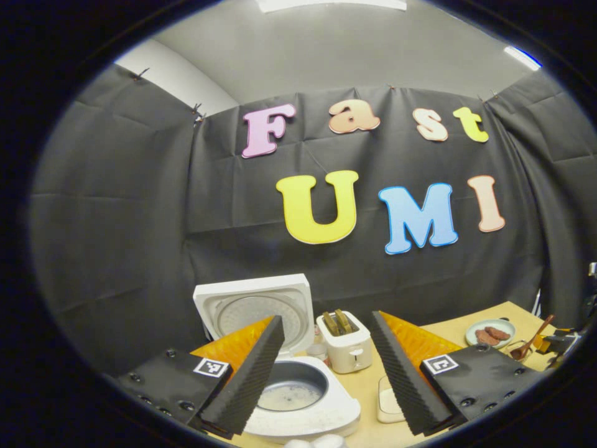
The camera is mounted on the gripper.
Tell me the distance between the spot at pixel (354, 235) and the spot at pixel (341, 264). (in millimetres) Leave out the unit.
146
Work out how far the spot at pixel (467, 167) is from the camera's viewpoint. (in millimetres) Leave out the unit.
660
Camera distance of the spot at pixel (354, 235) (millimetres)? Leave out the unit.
787
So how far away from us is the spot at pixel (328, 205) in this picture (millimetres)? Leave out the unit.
838
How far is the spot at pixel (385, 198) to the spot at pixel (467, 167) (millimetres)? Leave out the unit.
489
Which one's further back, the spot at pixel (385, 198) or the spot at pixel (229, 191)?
spot at pixel (229, 191)
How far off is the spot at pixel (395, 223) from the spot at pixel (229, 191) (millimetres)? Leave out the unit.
774
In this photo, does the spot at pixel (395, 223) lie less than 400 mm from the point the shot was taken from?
nope
